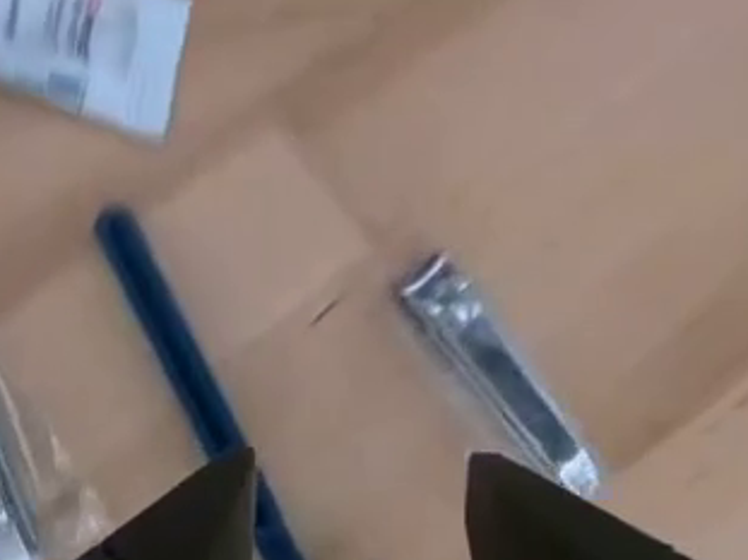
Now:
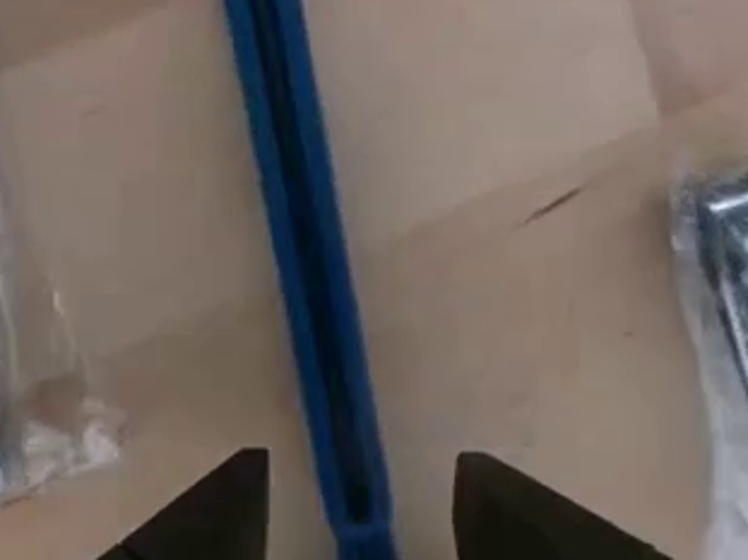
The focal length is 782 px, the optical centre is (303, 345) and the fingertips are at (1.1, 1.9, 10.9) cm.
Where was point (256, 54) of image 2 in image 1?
[129, 276]
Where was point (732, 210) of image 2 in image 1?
[417, 289]
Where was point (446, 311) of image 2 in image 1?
[281, 388]
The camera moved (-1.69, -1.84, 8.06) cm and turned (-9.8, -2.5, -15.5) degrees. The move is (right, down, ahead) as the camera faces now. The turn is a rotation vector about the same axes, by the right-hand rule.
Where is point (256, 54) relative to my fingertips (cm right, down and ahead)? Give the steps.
Same point in image 1: (129, 276)
Lens distortion: small
Without the rotation = (129, 276) rotated by (9.8, 2.5, 15.5) degrees = (202, 99)
Shift in x = 202 − 256 = -54 px
Pixels from centre = 202 − 303 = -101 px
Depth = (focal length × move right − pixels from centre × move ahead) ÷ shift = (782 × (-1.69) − (-101) × 8.06) ÷ (-54) = (-1321.58 − (-814.06)) ÷ (-54) = -507.52 ÷ (-54) = 9.4 cm
Right of the camera = (x − centre x) × depth ÷ focal length = (256 − 303) × 9.4 ÷ 782 = -0.6 cm
Down from the camera = (y − centre y) × depth ÷ focal length = (54 − 345) × 9.4 ÷ 782 = -3.5 cm
From the fingertips = (right, down, depth) − fingertips = (-0.6, -3.5, 9.4) − (1.1, 1.9, 10.9) = (-1.7, -5.4, -1.5) cm
If I closed now, would that point be between the fingertips? no
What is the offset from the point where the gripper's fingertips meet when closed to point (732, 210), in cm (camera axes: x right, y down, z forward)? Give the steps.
Same point in image 1: (417, 289)
Lens distortion: small
Without the rotation = (417, 289) rotated by (9.8, 2.5, 15.5) degrees = (484, 191)
Shift in x = 484 − 732 = -248 px
Pixels from centre = 484 − 303 = 181 px
Depth = (focal length × move right − pixels from centre × move ahead) ÷ shift = (782 × (-1.69) − 181 × 8.06) ÷ (-248) = (-1321.58 − 1458.86) ÷ (-248) = -2780.44 ÷ (-248) = 11.2 cm
Right of the camera = (x − centre x) × depth ÷ focal length = (732 − 303) × 11.2 ÷ 782 = 6.1 cm
Down from the camera = (y − centre y) × depth ÷ focal length = (210 − 345) × 11.2 ÷ 782 = -1.9 cm
From the fingertips = (right, down, depth) − fingertips = (6.1, -1.9, 11.2) − (1.1, 1.9, 10.9) = (5.0, -3.8, 0.3) cm
If I closed now, would that point be between the fingertips? no
